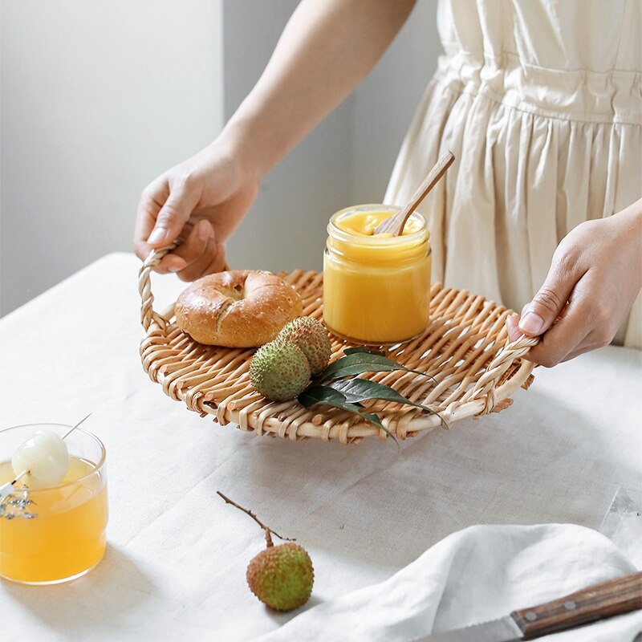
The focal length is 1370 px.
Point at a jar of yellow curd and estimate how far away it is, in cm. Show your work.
Pixel: (376, 277)
Edges: (370, 205), (381, 343)
Size in pixels = √((381 - 370)² + (343 - 205)²) = 138 px
Physical size ≈ 10.4 cm
Depth = focal length · physical size / size in pixels = 1370 · 10.4 / 138 = 103.2 cm
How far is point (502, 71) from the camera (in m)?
1.169
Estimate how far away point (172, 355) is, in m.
1.000
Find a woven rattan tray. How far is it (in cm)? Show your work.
Pixel: (434, 352)
Edges: (145, 368), (530, 368)
Size in pixels = 530 - 145 = 385 px
Physical size ≈ 27.2 cm
Depth = focal length · physical size / size in pixels = 1370 · 27.2 / 385 = 96.8 cm
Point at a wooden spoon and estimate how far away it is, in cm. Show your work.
Pixel: (416, 197)
Edges: (384, 233), (453, 153)
Size in pixels = √((453 - 384)² + (233 - 153)²) = 106 px
Physical size ≈ 8.0 cm
Depth = focal length · physical size / size in pixels = 1370 · 8.0 / 106 = 103.4 cm
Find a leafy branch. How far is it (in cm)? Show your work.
Pixel: (357, 388)
Edges: (307, 386), (432, 379)
Size in pixels = √((432 - 307)² + (386 - 379)²) = 125 px
Physical size ≈ 8.5 cm
Depth = focal length · physical size / size in pixels = 1370 · 8.5 / 125 = 93.2 cm
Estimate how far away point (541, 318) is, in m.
0.927
